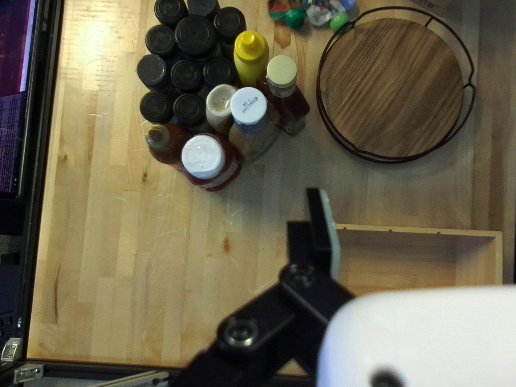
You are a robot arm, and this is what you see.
### If you index the photo as a matrix with rows counted from the top, does the yellow bottle @ x=250, y=44 sit in a later row than the white lid @ x=202, y=153?
no

### Which side of the photo, top or bottom, should a crop start from so that the yellow bottle @ x=250, y=44 disappears before the white lid @ x=202, y=153?
top

